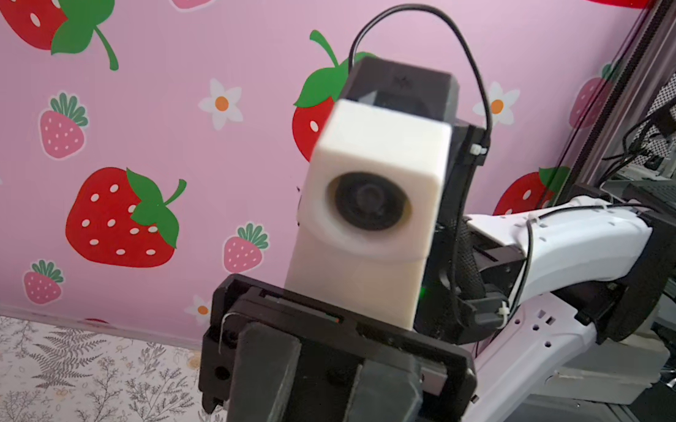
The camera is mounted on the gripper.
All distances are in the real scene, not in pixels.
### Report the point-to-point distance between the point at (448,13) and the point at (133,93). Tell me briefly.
Roughly 16.4 inches in a straight line.

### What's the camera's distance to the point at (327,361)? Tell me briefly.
5.8 inches, roughly.

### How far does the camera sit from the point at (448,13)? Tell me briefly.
It's 21.4 inches away.

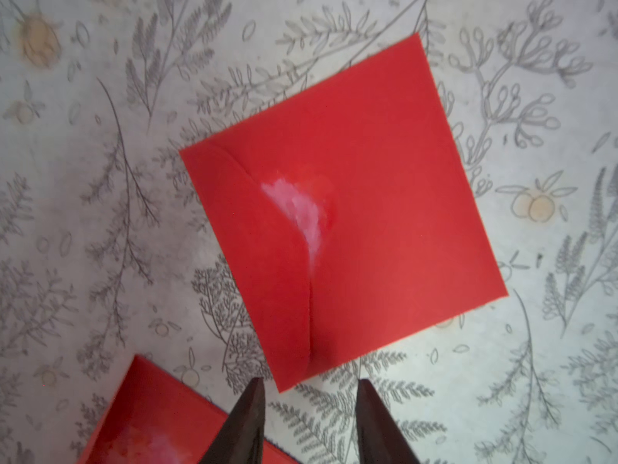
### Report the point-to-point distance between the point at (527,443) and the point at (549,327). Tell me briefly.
Roughly 2.1 inches in a straight line.

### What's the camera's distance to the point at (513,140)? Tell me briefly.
4.1 inches, roughly.

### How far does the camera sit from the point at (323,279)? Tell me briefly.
It's 4.5 inches away.

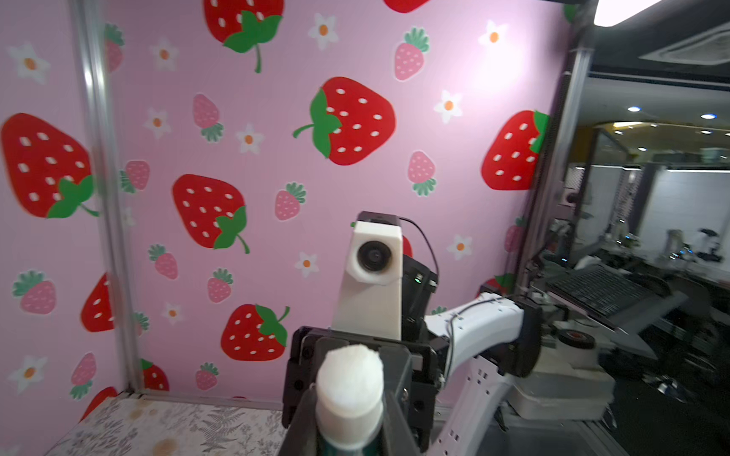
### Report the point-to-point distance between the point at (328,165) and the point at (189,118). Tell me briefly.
Roughly 12.4 inches in a straight line.

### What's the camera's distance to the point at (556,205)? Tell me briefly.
24.9 inches, roughly.

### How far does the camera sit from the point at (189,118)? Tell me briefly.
It's 24.3 inches away.

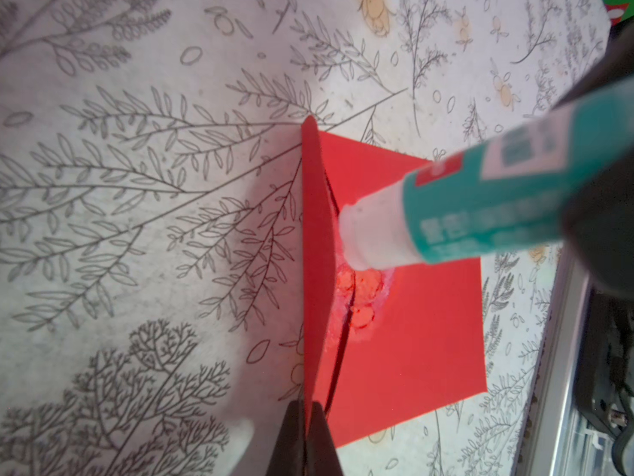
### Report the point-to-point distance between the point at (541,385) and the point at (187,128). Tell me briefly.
Roughly 9.4 inches in a straight line.

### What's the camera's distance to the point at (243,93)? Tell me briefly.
3.8 inches, roughly.

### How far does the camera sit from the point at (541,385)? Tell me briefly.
It's 7.2 inches away.

